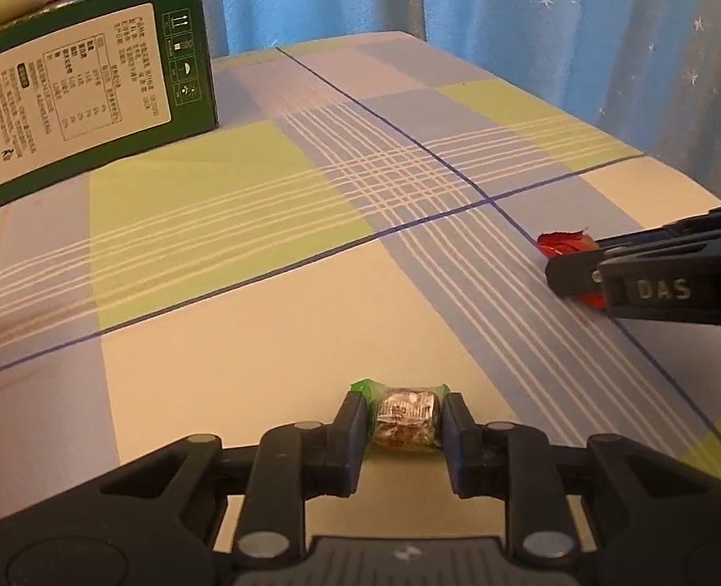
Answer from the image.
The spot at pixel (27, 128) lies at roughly 27.8 cm from the camera.
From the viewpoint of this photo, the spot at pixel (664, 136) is 82.7 cm away.
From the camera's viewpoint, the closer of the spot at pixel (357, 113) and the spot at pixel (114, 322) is the spot at pixel (114, 322).
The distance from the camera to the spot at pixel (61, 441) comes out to 16.7 cm.
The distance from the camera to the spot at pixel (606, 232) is 25.4 cm.
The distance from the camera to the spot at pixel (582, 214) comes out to 26.5 cm.
